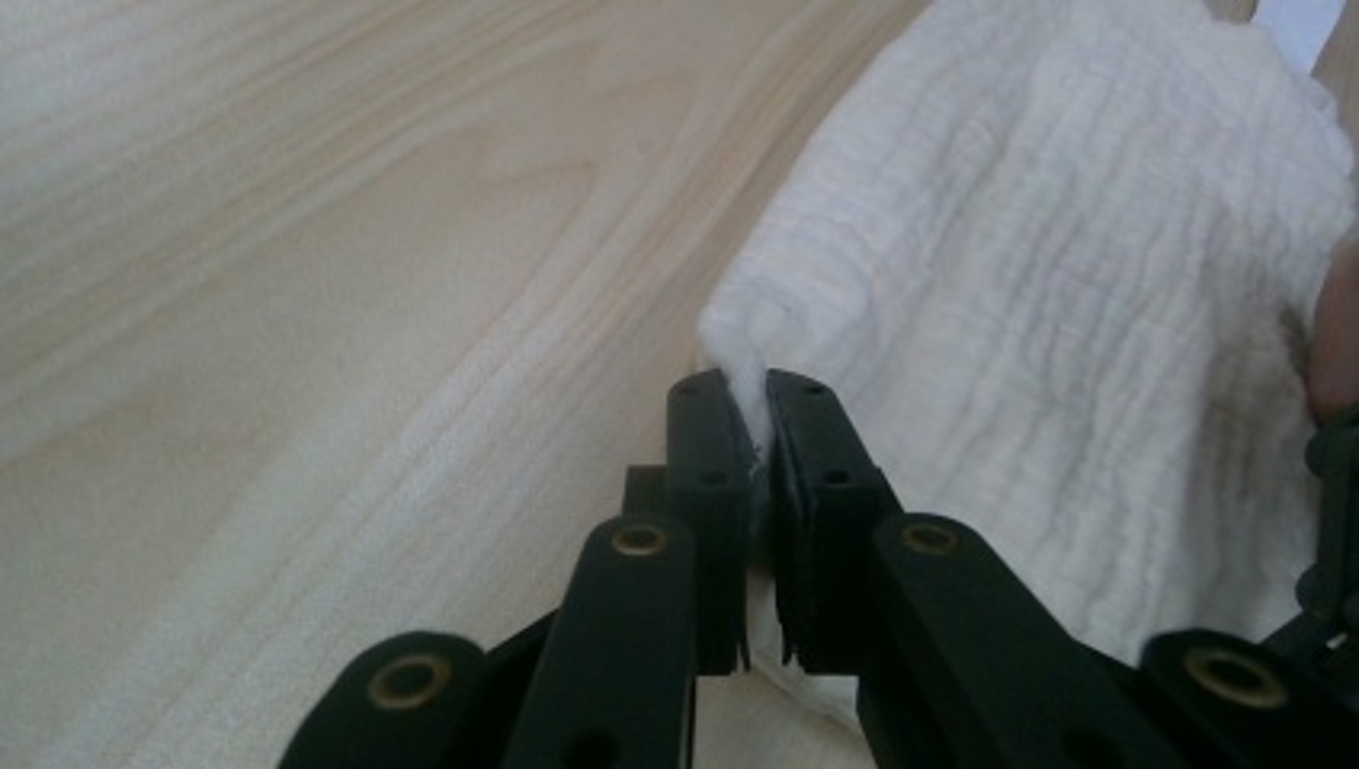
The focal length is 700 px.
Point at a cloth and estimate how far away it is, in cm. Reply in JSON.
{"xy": [1030, 264], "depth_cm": 16.2}
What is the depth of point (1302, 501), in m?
0.158
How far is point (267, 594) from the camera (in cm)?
9.9
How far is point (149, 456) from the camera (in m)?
0.101
